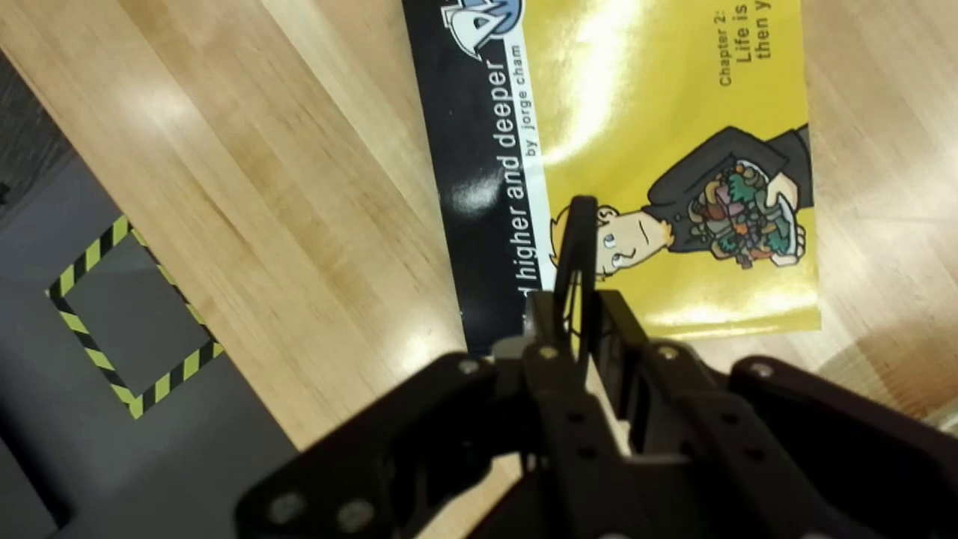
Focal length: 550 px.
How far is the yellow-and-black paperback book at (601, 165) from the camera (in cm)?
28.2
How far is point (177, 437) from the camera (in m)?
1.710
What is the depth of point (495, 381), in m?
0.116
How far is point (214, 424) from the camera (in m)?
1.671
